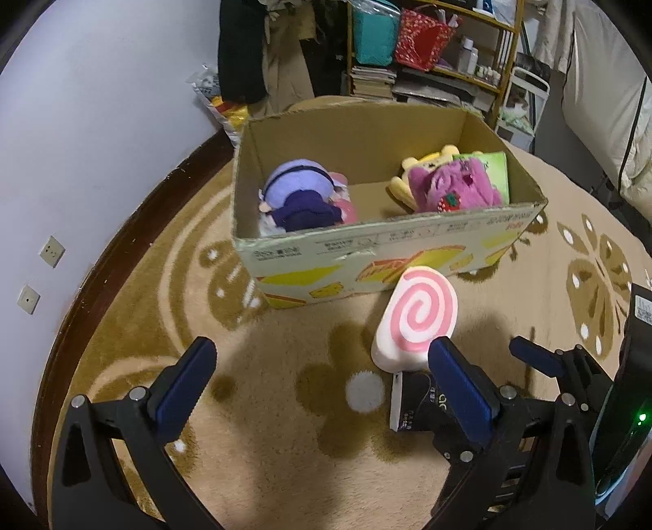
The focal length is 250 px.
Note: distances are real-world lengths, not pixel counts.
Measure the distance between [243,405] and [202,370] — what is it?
11.4 centimetres

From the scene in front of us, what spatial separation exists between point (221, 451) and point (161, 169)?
43.26 inches

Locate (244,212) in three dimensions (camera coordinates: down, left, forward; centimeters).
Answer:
(-3.7, 5.3, 16.2)

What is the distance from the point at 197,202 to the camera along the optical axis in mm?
315

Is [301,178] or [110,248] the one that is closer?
[301,178]

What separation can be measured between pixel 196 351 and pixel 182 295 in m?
0.182

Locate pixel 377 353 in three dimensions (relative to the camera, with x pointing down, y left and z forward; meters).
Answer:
(0.063, -0.039, 0.171)

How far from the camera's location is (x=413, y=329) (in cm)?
16.1

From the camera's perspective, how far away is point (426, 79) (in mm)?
816

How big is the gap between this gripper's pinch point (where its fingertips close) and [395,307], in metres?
0.067

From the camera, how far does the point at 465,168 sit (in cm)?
14.0

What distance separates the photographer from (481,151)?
211 millimetres

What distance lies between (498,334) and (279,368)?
0.700 feet

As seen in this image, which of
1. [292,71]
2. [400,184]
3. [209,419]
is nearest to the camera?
[209,419]

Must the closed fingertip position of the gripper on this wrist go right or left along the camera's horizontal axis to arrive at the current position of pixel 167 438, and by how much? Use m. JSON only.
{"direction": "left", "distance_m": 0.049}

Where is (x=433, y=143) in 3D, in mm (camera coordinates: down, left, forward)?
(-142, -129, 245)

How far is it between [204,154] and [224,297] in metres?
1.101

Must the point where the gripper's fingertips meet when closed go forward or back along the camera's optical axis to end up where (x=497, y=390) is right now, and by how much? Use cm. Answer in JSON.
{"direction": "back", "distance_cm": 6.9}

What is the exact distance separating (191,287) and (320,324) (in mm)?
144

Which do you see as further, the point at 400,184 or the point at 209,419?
the point at 400,184

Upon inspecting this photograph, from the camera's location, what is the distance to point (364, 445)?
0.159 metres

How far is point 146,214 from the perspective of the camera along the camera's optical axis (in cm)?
86.1

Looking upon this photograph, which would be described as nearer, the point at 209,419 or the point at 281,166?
the point at 209,419

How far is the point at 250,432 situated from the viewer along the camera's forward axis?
162 millimetres

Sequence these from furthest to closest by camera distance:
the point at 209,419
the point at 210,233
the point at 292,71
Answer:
1. the point at 292,71
2. the point at 210,233
3. the point at 209,419

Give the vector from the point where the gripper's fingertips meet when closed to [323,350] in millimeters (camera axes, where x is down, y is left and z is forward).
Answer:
(35, -1, 73)

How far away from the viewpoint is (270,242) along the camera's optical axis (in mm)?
129
